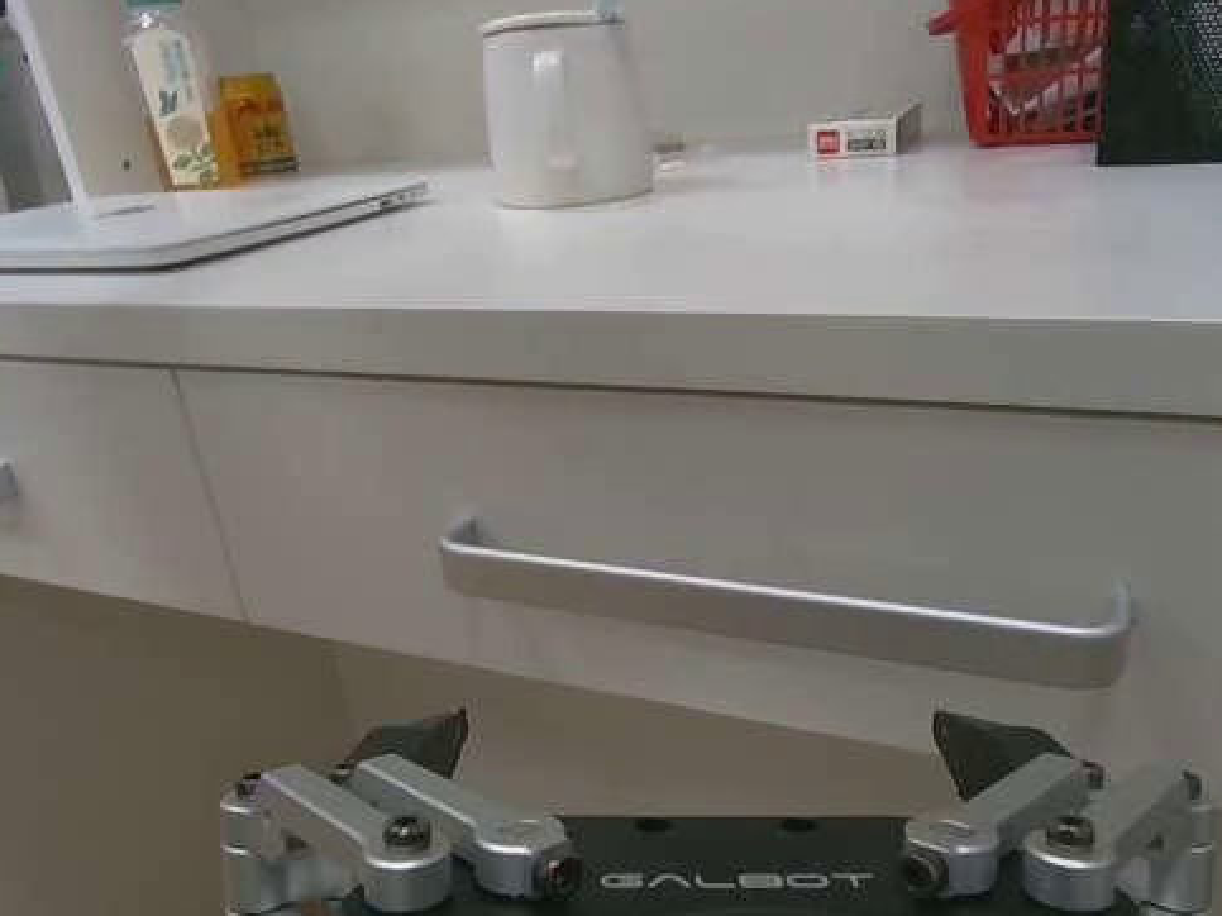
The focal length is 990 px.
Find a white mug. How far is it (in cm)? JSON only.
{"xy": [567, 122], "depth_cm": 48.8}
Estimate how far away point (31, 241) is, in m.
0.508
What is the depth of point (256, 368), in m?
0.371
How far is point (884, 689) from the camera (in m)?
0.317
